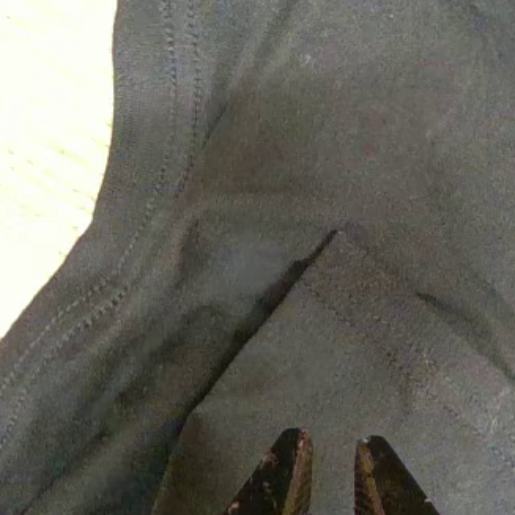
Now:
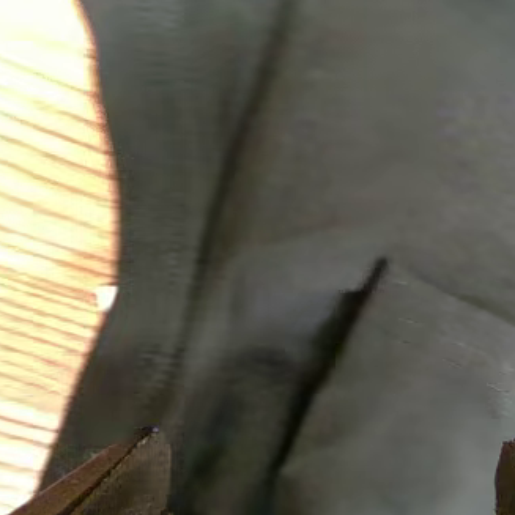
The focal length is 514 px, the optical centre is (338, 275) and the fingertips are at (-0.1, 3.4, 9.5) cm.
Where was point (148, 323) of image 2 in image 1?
[112, 254]
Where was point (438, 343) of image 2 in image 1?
[367, 319]
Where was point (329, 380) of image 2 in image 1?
[258, 333]
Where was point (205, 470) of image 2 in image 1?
[128, 394]
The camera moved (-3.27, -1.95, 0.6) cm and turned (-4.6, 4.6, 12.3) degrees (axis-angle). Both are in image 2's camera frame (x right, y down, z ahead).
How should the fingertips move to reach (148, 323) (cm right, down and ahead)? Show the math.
In image 1: (112, 254)
Lens distortion: small
Without the rotation = (112, 254) rotated by (4.6, -4.6, -12.3) degrees = (57, 267)
Parallax in x = 57 - 148 = -91 px
Pixels from centre = 57 - 338 = -281 px
Depth = (focal length × move right - pixels from centre × move ahead) / parallax = (514 × (-3.27) - (-281) × 0.6) / (-91) = (-1680.78 - (-168.6)) / (-91) = -1512.18 / (-91) = 16.6 cm
Right of the camera = (x - centre x) × depth / focal length = (148 - 338) × 16.6 / 514 = -6.1 cm
Down from the camera = (y - centre y) × depth / focal length = (323 - 275) × 16.6 / 514 = 1.6 cm
From the fingertips = (right, down, depth) - fingertips = (-6.1, 1.6, 16.6) - (-0.1, 3.4, 9.5) = (-6.0, -1.8, 7.1) cm
Between the fingers? no
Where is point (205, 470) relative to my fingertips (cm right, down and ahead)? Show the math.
In image 1: (128, 394)
Lens distortion: small
Without the rotation = (128, 394) rotated by (4.6, -4.6, -12.3) degrees = (110, 402)
Parallax in x = 110 - 205 = -95 px
Pixels from centre = 110 - 338 = -228 px
Depth = (focal length × move right - pixels from centre × move ahead) / parallax = (514 × (-3.27) - (-228) × 0.6) / (-95) = (-1680.78 - (-136.8)) / (-95) = -1543.98 / (-95) = 16.3 cm
Right of the camera = (x - centre x) × depth / focal length = (205 - 338) × 16.3 / 514 = -4.2 cm
Down from the camera = (y - centre y) × depth / focal length = (470 - 275) × 16.3 / 514 = 6.2 cm
From the fingertips = (right, down, depth) - fingertips = (-4.2, 6.2, 16.3) - (-0.1, 3.4, 9.5) = (-4.1, 2.8, 6.8) cm
Between the fingers? no
